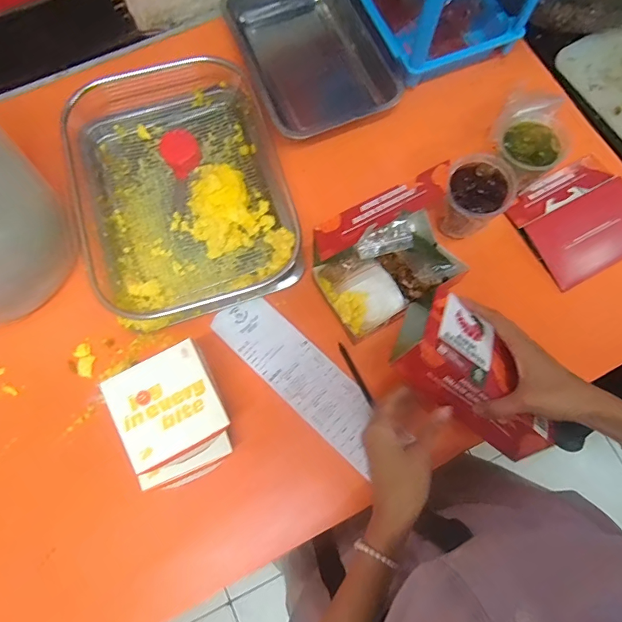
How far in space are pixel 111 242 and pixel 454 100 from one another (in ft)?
1.888

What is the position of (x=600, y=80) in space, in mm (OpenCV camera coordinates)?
(476, -380, 712)

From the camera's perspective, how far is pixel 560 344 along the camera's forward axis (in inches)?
29.76

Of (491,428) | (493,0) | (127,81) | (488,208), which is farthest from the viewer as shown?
(493,0)

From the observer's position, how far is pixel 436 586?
0.275 meters

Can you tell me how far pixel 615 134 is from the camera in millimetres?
692

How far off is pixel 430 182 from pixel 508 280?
346 millimetres

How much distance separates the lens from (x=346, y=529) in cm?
55.3

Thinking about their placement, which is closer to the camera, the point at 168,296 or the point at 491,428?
the point at 491,428

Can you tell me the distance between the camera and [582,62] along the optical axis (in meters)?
0.717

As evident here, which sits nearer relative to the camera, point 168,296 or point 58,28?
point 168,296

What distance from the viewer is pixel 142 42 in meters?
0.770

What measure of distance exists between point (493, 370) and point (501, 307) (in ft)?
1.196

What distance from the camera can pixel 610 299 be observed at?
69.1 centimetres

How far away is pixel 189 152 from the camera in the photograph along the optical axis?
0.662 m

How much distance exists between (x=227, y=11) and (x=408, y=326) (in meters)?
0.594

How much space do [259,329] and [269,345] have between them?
0.026 meters

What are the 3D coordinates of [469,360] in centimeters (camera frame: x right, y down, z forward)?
(16.3, 5.1, 44.6)

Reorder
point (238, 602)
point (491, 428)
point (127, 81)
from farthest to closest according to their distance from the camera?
1. point (238, 602)
2. point (127, 81)
3. point (491, 428)

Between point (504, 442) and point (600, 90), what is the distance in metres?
0.620

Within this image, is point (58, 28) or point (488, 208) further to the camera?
point (58, 28)

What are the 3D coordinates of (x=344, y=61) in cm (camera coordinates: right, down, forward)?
(5.6, -41.7, 72.4)

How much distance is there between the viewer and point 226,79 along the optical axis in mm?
677
